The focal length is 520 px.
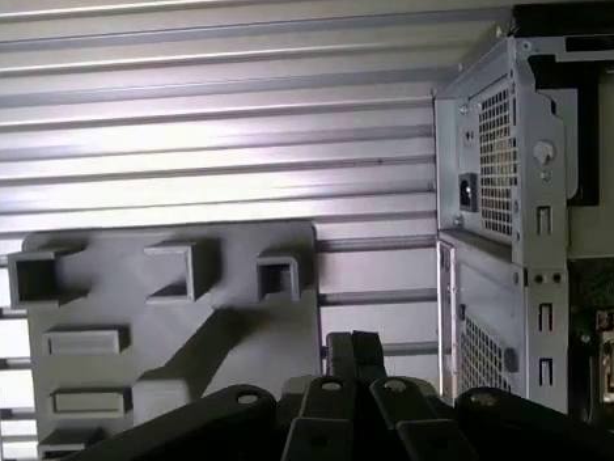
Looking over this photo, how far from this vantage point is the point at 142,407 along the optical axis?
244mm

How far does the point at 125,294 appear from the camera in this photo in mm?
381

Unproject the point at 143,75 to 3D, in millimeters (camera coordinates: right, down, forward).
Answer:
(-118, -112, 371)

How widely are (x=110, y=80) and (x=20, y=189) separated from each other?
0.107 m

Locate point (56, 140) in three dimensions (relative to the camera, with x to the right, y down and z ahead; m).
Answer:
(-0.185, -0.066, 0.380)

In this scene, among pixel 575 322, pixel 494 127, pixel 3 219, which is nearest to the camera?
pixel 494 127

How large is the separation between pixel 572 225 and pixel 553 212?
0.021 meters

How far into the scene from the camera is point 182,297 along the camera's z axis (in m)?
0.343

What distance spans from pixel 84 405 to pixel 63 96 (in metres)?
0.227

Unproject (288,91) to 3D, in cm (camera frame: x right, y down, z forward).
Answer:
(-1.3, -9.9, 36.5)

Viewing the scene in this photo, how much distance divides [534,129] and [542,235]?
0.135ft

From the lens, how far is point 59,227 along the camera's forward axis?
1.268 feet

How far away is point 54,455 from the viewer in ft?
1.237

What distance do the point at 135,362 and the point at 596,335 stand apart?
1.080 ft

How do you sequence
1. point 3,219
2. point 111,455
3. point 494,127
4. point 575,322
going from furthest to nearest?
point 3,219 > point 575,322 > point 494,127 > point 111,455

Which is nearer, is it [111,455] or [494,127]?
[111,455]

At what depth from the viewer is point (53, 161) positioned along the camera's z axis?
38.2 centimetres

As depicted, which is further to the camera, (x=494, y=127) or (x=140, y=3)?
(x=140, y=3)

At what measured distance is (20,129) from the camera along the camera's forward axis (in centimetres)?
38.2

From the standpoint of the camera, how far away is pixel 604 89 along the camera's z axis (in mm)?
207

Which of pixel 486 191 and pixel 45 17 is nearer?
pixel 486 191

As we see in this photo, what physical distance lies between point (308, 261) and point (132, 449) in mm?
282

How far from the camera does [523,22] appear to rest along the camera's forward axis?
195 mm
